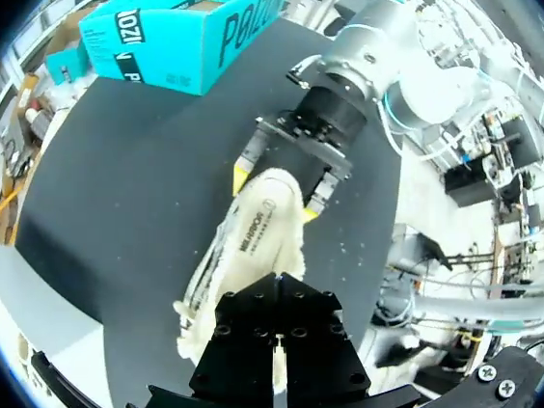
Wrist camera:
Comparing the point at x=190, y=176 with the point at x=390, y=361, the object at greater depth is the point at x=390, y=361.
The estimated distance from the point at x=263, y=80 to the point at x=329, y=82 is 197 mm.
Of the point at x=425, y=217 and the point at x=343, y=107, the camera is farther from the point at x=425, y=217.
Measured from the camera, the farther of the point at x=263, y=80 and the point at x=329, y=82 is the point at x=263, y=80.
The point at x=390, y=361 lies at a distance from the point at x=343, y=107 of about 1156 mm.
The estimated depth of the point at x=435, y=273 from the camera is 875 mm.
